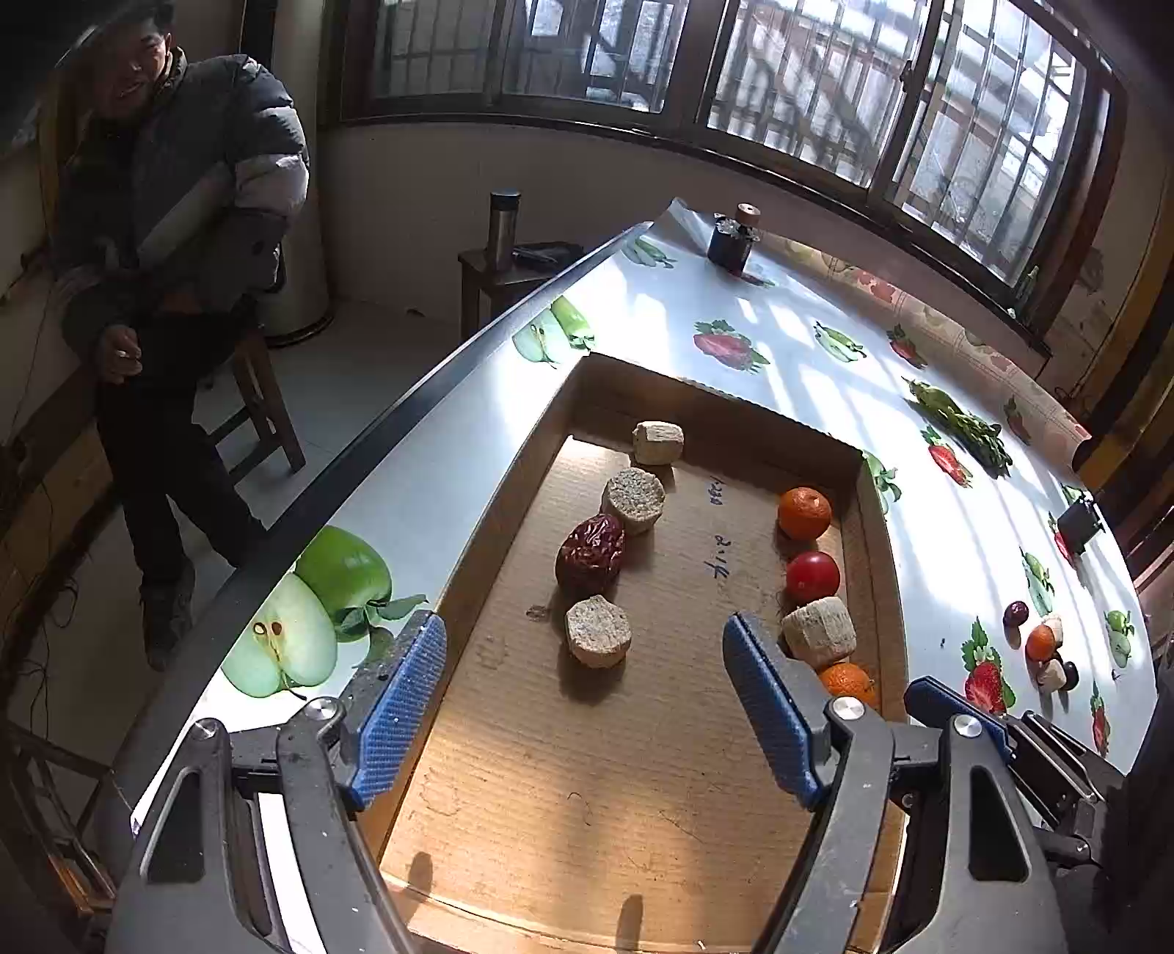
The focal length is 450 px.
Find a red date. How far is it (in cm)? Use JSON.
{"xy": [588, 558], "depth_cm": 19.4}
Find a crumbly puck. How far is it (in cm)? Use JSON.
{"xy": [596, 624], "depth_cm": 18.1}
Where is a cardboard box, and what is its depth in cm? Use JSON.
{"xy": [572, 806], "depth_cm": 14.5}
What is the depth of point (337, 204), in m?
1.325
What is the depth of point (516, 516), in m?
0.222
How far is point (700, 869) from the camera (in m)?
0.131
